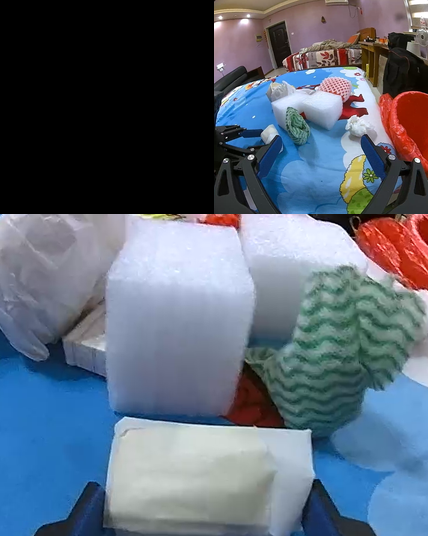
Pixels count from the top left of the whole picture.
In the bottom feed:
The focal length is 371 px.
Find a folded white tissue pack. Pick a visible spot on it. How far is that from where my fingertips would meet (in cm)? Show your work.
Where the fingertips would meet: at (203, 493), depth: about 13.1 cm
Folded white tissue pack: at (206, 483), depth: about 11.3 cm
Ahead = object depth - fingertip depth = 11.3 - 13.1 = -1.8 cm
Right of the fingertips: about 0.1 cm
Down from the fingertips: about -0.8 cm
Distance = sqrt(ahead^2 + right^2 + down^2) = sqrt((-1.8)^2 + 0.1^2 + (-0.8)^2) = 2.0 cm
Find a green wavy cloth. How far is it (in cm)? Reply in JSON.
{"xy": [339, 356], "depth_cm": 12.2}
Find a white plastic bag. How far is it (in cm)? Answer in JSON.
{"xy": [50, 265], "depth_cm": 13.9}
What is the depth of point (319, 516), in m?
0.100
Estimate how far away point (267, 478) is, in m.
0.112
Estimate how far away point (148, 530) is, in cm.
11.4
